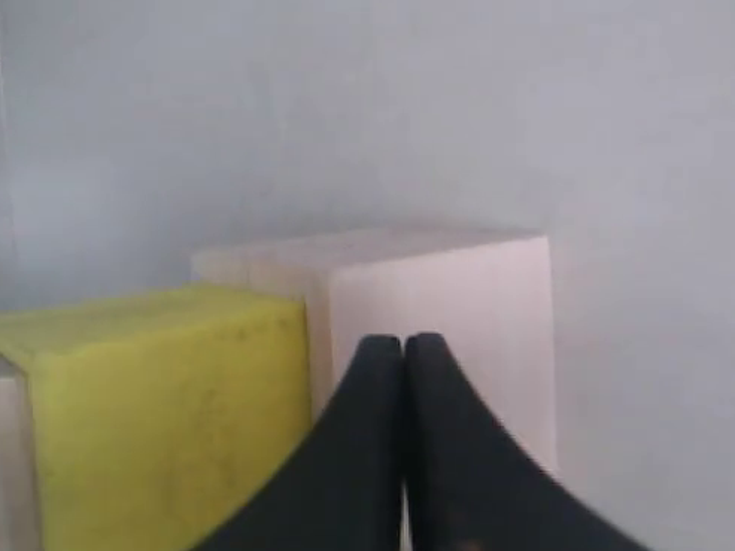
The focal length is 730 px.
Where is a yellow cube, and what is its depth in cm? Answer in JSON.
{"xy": [169, 396], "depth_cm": 15.1}
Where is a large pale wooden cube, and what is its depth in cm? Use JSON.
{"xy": [477, 288], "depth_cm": 19.7}
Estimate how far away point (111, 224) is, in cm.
55.9
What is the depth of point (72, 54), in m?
0.602
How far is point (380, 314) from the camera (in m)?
0.176
